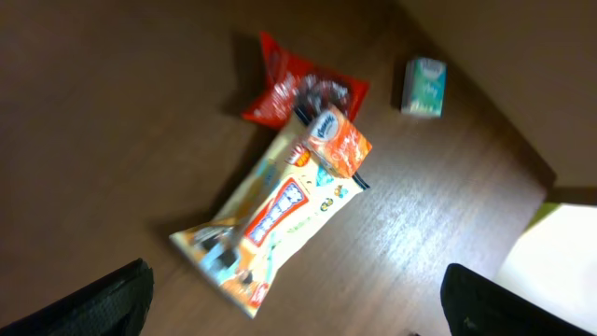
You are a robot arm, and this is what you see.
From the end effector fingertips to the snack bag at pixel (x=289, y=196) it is 10.1 in.
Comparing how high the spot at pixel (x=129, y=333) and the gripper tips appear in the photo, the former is lower.
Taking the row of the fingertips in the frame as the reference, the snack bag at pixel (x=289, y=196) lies above it.
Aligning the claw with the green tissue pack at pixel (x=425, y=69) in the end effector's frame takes 7.1 in right and 0.8 in up.
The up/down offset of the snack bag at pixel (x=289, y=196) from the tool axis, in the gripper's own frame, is 4.1 in down.
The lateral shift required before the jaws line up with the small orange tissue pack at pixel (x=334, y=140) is 1.7 in right.
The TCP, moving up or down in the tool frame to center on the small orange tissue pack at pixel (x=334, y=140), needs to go 1.7 in down.
